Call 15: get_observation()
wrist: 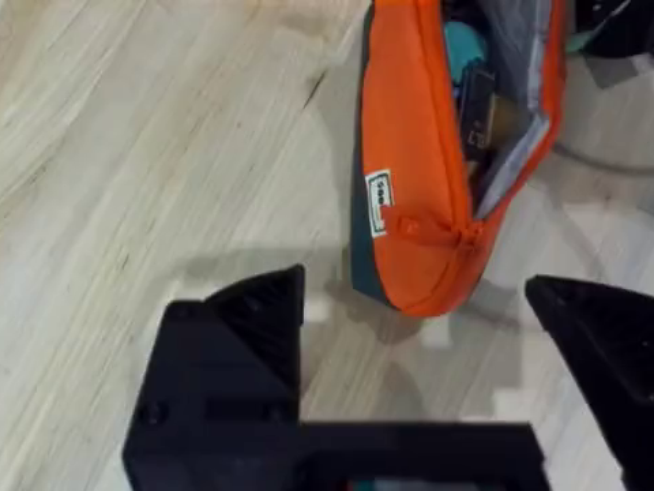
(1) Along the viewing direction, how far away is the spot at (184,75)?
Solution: about 35.1 cm
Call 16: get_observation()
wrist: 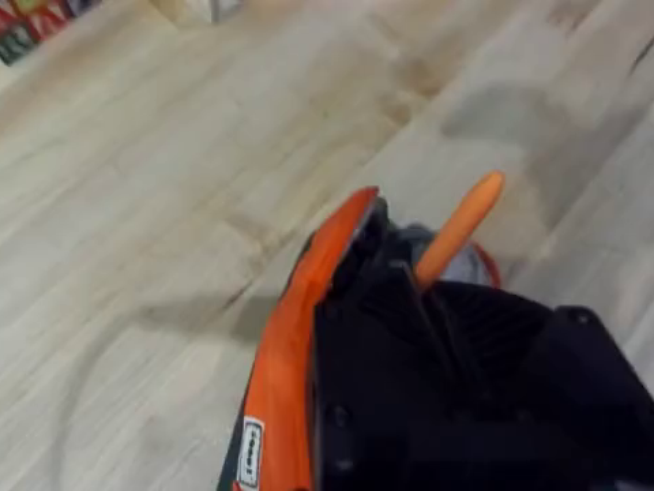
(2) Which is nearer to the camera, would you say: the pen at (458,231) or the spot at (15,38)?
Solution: the pen at (458,231)
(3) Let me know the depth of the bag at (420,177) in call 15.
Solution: about 26.0 cm
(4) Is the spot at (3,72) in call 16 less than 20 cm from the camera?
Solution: no
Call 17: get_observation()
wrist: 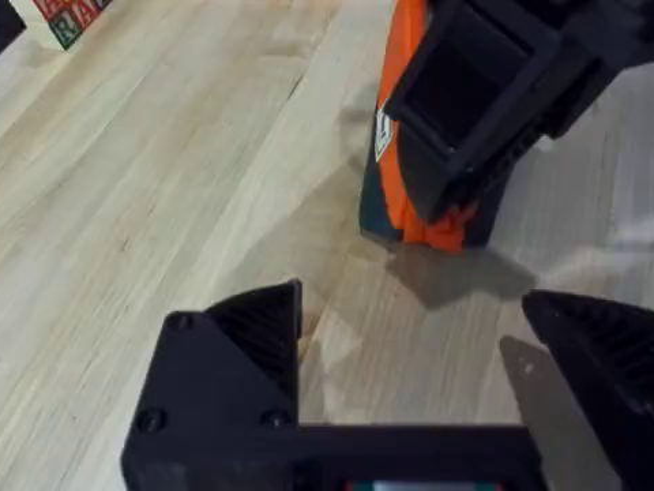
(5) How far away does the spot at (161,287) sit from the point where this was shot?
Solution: about 30.5 cm
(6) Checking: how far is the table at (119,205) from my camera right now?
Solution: about 34.9 cm
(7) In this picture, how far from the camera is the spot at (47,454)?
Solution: about 25.8 cm
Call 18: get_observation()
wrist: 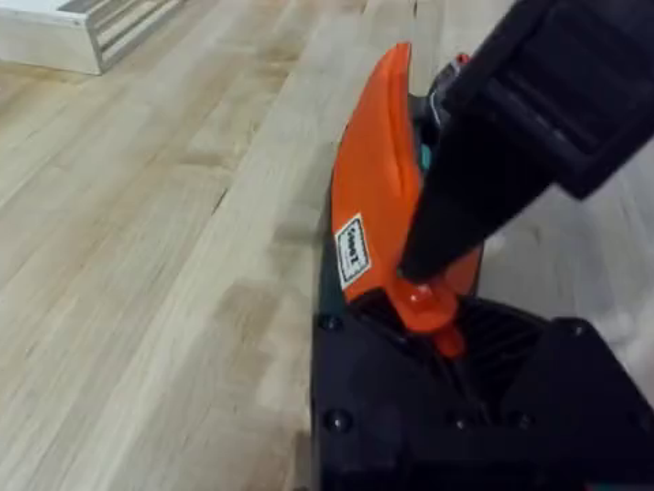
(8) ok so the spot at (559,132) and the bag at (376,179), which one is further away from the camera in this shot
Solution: the bag at (376,179)
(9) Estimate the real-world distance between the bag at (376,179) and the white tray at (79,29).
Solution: about 35.4 cm
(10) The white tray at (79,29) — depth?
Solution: about 42.5 cm
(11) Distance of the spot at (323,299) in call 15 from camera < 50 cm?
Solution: yes
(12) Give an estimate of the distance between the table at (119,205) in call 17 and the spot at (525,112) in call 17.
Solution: about 28.2 cm
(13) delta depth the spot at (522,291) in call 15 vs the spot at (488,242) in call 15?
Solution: about 6.9 cm
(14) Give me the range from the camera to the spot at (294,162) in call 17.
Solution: about 34.6 cm
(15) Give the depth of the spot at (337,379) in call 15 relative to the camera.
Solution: about 31.9 cm
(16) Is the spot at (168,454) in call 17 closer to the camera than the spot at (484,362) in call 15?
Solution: yes
